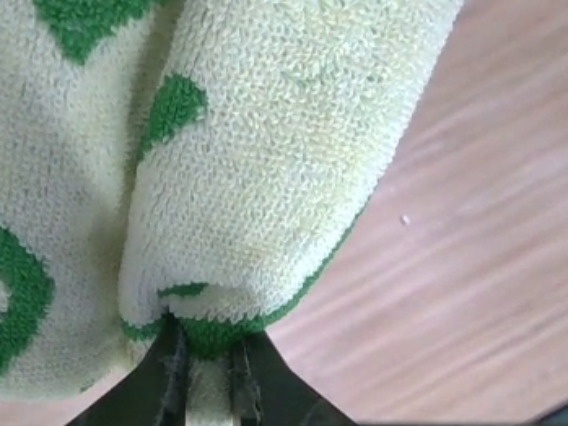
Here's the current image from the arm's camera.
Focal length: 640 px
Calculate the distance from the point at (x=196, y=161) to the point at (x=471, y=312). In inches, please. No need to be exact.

approx. 5 inches

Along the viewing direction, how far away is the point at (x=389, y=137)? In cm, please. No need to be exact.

approx. 12 centimeters

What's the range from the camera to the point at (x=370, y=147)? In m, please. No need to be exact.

approx. 0.12 meters

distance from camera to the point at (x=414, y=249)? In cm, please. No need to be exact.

approx. 19 centimeters

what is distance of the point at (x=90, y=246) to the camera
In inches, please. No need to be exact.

approx. 5 inches

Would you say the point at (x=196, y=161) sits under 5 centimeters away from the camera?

no

